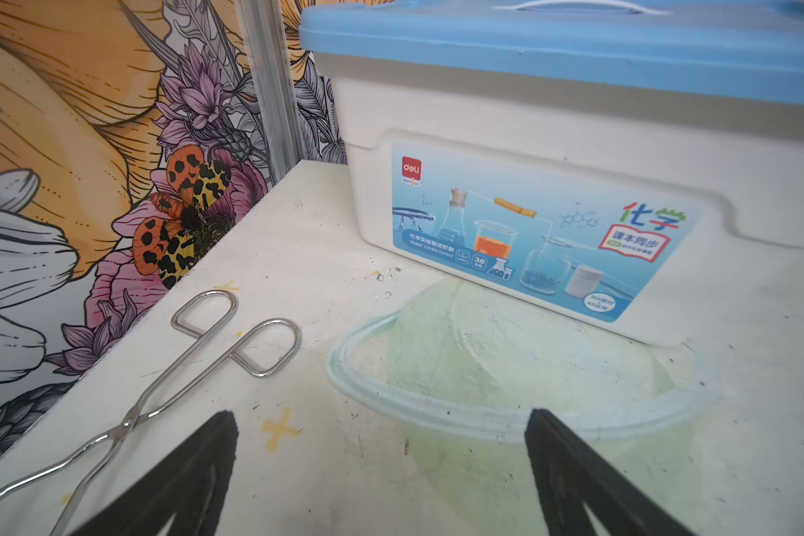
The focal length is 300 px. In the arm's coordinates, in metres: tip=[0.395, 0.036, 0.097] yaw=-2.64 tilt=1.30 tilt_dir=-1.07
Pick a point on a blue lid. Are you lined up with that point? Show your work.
Blue lid: pixel (528, 43)
Spot straight below the gripper: (386, 501)
Offset right in the image ≈ 0.064 m
Offset up in the image ≈ 0.120 m
Image right, in the arm's axes = (cos(yaw), sin(yaw)) = (cos(-2.64), sin(-2.64)) = (-0.877, -0.481)
Image up, in the arm's axes = (-sin(yaw), cos(yaw)) = (0.481, -0.877)
Move = offset right * image right + offset up * image up = 0.064 * (-0.877, -0.481) + 0.120 * (0.481, -0.877) = (0.002, -0.136) m
Goal = tip + move = (0.395, 0.036) + (0.002, -0.136) = (0.397, -0.100) m
Length of the move = sqrt(0.002^2 + (-0.136)^2) = 0.136 m
Lined up (within 0.02 m)? 0.136 >= 0.02, so no
